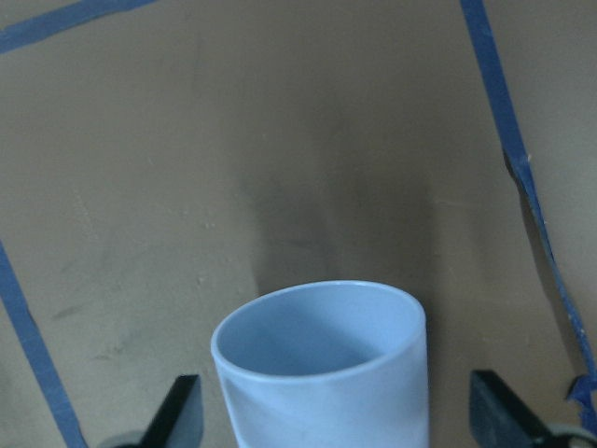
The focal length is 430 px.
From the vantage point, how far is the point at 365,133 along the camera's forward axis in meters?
0.195

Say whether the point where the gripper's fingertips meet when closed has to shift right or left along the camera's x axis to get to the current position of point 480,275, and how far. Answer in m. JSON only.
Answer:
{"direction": "right", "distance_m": 0.074}

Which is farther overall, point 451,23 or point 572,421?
point 572,421

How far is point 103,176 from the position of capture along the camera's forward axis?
0.628 feet

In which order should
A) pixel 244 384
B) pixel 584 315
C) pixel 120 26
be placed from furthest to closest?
1. pixel 584 315
2. pixel 120 26
3. pixel 244 384

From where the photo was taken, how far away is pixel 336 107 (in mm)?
194

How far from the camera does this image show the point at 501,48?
195mm

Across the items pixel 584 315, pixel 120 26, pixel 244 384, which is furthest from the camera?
pixel 584 315

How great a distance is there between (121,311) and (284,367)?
78 mm

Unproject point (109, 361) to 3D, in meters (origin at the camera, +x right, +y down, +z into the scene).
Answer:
(-0.088, 0.063, 0.200)

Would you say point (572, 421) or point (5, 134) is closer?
point (5, 134)

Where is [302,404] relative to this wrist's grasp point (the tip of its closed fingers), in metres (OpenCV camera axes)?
(-0.011, -0.003, -0.029)

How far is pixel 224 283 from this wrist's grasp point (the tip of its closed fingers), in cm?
6.9

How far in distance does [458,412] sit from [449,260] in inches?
2.99

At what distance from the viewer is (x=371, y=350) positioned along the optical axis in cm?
19.6

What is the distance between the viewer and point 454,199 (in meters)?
0.201

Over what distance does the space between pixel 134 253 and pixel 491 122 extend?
0.567ft

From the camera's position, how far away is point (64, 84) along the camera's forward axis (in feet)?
0.611

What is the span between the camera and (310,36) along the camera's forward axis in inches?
7.47

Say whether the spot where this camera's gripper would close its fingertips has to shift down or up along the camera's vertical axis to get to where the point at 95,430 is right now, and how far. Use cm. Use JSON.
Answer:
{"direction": "down", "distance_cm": 3.9}

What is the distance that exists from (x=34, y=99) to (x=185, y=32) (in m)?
0.071

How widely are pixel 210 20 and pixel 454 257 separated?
153 mm

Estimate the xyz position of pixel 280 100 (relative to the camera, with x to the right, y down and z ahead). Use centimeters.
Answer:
(-0.9, -5.5, 19.2)

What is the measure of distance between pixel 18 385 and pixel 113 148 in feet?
0.389

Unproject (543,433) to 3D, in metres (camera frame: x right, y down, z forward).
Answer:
(0.062, 0.053, 0.110)

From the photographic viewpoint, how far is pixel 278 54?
190 mm
